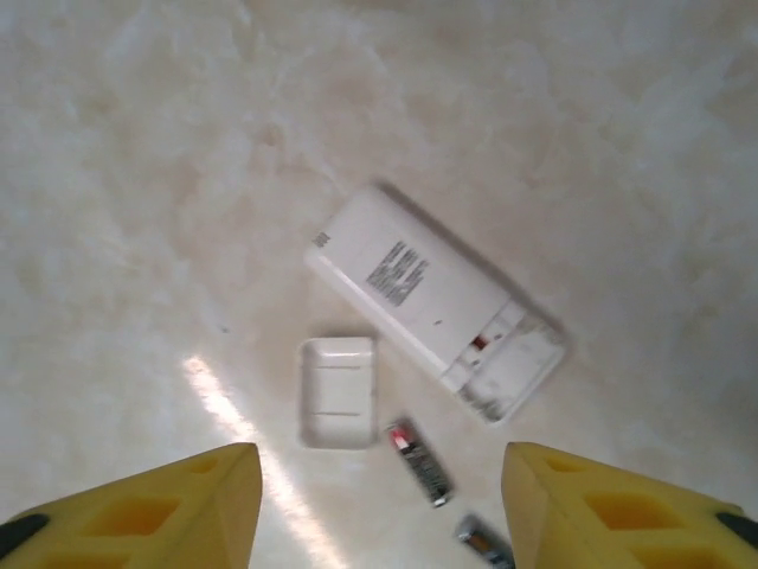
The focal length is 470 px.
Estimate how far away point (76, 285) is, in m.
0.269
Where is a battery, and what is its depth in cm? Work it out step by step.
Position in the image: (406, 439)
Endpoints: (394, 421), (447, 500)
Span in pixels = sqrt((447 - 394)^2 + (500 - 421)^2) = 95 px
True span ≈ 4.4 cm
Distance = focal length * true span / span in pixels = 470 * 4.4 / 95 = 21.8 cm
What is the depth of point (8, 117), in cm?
29.4
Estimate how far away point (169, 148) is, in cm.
27.2
